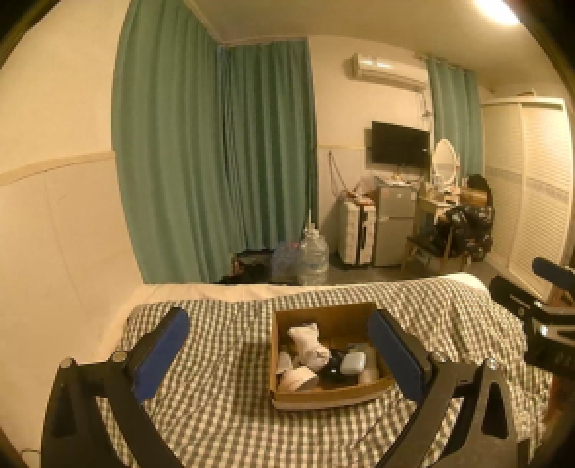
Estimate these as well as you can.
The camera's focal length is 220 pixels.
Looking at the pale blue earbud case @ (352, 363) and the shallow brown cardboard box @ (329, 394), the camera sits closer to the shallow brown cardboard box.
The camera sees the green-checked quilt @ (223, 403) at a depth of 0.292 metres.
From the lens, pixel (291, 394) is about 0.254 metres away.
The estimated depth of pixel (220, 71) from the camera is 1.521 metres.
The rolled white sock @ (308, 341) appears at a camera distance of 0.350 metres.
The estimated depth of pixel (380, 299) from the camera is 0.488 metres.
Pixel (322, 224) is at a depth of 2.115 metres.
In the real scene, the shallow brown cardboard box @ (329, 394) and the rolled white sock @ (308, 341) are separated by 0.109 metres, point to point.
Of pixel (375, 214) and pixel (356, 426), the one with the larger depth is pixel (375, 214).
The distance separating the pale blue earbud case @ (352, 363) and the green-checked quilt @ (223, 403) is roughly 0.226 metres.
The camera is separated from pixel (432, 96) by 1.471 metres.
